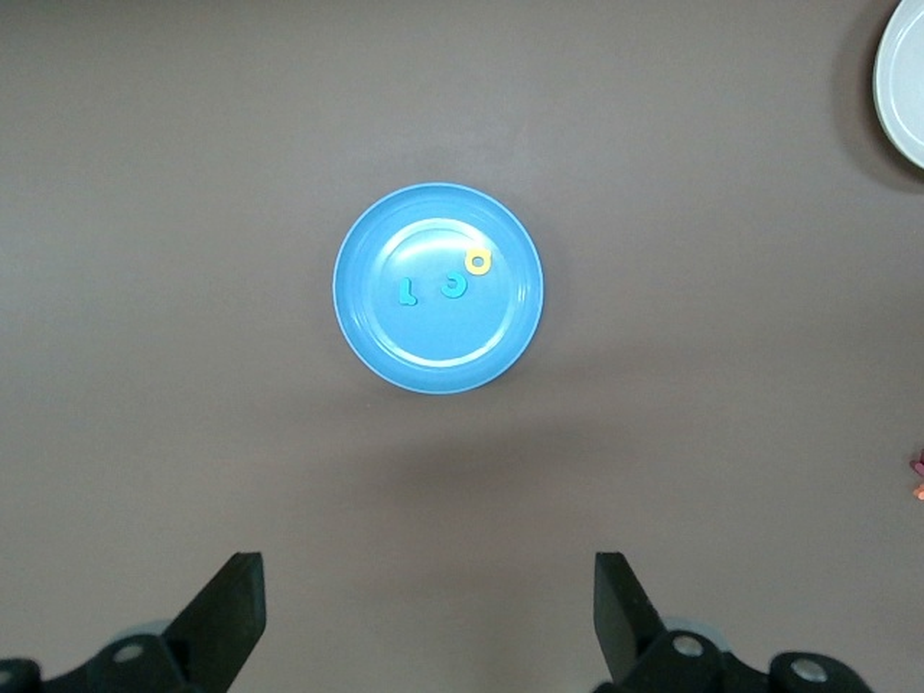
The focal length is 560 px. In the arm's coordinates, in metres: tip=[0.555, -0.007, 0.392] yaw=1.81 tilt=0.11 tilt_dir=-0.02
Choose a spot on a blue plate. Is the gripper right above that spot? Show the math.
Blue plate: at (438, 270)
Going straight down, the gripper lands at: (466, 340)
Offset right in the image: about -0.027 m
Offset up in the image: about 0.068 m
Image right, in the arm's axes = (cos(yaw), sin(yaw)) = (cos(1.81), sin(1.81)) = (-0.237, 0.972)
Image up, in the arm's axes = (-sin(yaw), cos(yaw)) = (-0.972, -0.237)
Move = offset right * image right + offset up * image up = -0.027 * (-0.237, 0.972) + 0.068 * (-0.972, -0.237) = (-0.060, -0.042) m
New position = tip + move = (0.555, -0.007) + (-0.060, -0.042) = (0.495, -0.049) m
Distance to move = sqrt((-0.060)^2 + (-0.042)^2) = 0.073 m
Lined up (within 0.02 m)? 0.073 >= 0.02, so no
